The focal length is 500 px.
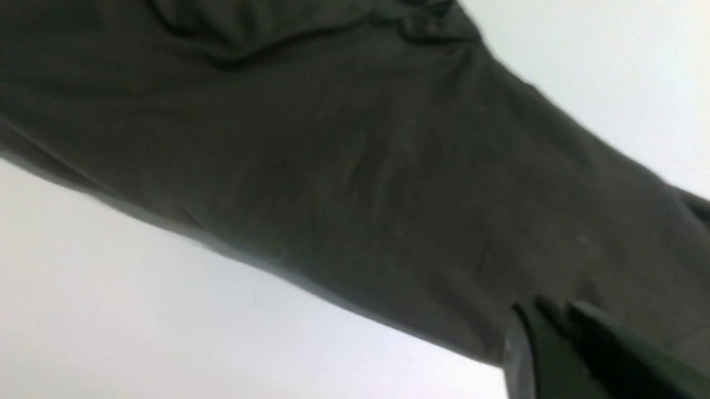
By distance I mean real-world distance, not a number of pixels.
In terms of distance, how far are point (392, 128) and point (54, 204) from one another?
0.263 metres

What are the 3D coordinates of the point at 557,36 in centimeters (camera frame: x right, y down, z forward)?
(15.5, -13.9, 40.9)

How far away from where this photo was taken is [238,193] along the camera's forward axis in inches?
13.81

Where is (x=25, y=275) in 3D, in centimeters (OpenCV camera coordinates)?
(-24.9, 4.9, 36.9)

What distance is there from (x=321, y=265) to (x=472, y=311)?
0.105m

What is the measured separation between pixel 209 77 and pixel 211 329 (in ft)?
0.597

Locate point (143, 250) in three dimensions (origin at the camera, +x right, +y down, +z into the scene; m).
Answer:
(-0.163, 0.031, 0.371)

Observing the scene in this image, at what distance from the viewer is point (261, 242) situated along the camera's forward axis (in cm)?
34.7

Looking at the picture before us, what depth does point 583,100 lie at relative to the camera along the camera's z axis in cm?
39.2

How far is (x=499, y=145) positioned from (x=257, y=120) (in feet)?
0.591

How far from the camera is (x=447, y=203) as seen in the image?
0.360 m

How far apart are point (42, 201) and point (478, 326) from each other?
33.6 centimetres

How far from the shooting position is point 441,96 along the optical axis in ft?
1.262

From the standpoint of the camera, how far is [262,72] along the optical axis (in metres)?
0.373

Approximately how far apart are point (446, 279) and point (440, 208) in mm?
51

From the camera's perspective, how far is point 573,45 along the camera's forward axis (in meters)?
0.406

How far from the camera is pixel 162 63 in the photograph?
1.220ft

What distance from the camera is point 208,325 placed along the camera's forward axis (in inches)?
13.91
